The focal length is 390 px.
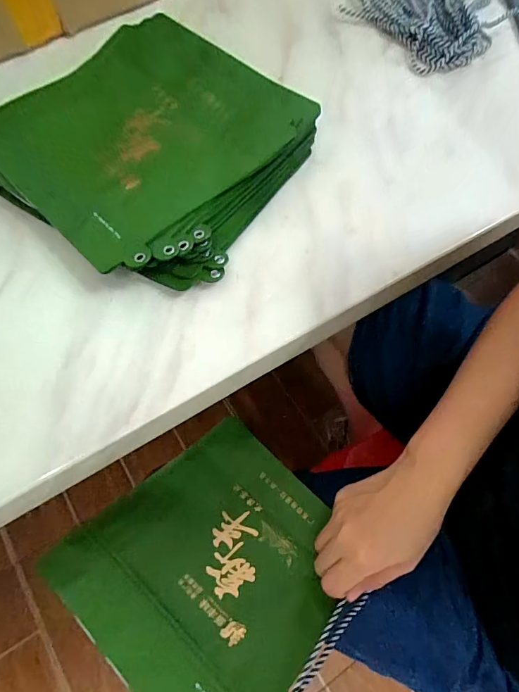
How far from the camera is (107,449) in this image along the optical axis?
0.274 m

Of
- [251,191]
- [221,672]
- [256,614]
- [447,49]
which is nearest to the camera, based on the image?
[221,672]

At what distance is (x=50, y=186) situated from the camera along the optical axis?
34.2 cm

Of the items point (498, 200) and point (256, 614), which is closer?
point (256, 614)

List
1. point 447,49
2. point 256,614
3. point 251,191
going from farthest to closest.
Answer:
point 447,49 > point 251,191 > point 256,614

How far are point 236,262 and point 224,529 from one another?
0.225 m

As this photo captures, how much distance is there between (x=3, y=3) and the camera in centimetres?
44.8

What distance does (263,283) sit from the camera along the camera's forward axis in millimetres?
325

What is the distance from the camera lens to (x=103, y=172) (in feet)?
1.148

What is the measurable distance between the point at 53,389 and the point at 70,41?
397mm

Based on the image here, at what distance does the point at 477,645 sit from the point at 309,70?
568 millimetres

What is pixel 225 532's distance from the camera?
327 millimetres

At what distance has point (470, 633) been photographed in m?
0.287

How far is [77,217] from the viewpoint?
0.328 m

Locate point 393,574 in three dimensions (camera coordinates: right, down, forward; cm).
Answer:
(10.3, 17.7, 27.1)

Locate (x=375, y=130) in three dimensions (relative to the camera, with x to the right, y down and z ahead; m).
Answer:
(0.120, -0.210, 0.416)

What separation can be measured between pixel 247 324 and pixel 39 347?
154 mm

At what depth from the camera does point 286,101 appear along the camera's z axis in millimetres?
375

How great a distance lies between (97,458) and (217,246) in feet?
0.635

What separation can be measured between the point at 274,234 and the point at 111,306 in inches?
5.65

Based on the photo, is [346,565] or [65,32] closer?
[346,565]

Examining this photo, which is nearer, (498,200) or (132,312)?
(132,312)

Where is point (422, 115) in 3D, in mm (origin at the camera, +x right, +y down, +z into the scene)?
(171, -230, 422)
